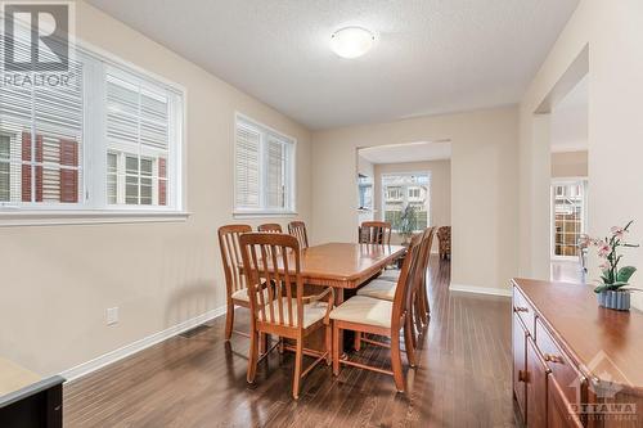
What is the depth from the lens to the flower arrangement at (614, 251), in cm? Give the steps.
Edges: (611, 228), (626, 289)
Real size across the view ≈ 26.1 cm
Size in the image = sqrt((626 - 611)^2 + (289 - 228)^2) = 63 px
Focal length ≈ 310 px
Distance = focal length * real size / size in the image = 310 * 26.1 / 63 = 128.4 cm
